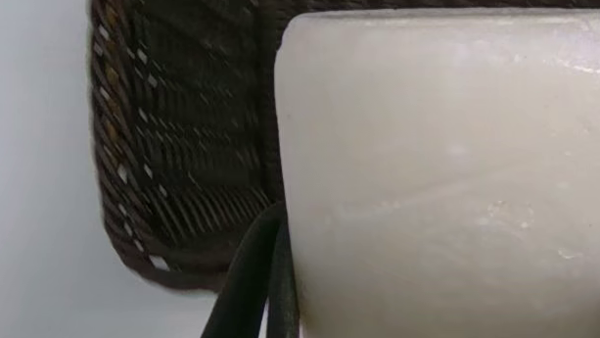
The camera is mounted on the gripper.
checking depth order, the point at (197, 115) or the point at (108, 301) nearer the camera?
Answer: the point at (197, 115)
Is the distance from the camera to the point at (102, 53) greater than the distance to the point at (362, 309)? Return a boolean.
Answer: true
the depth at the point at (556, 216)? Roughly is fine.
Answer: 4 inches
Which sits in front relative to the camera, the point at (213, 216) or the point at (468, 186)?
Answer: the point at (468, 186)
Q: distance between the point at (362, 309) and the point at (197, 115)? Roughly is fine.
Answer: 8 inches
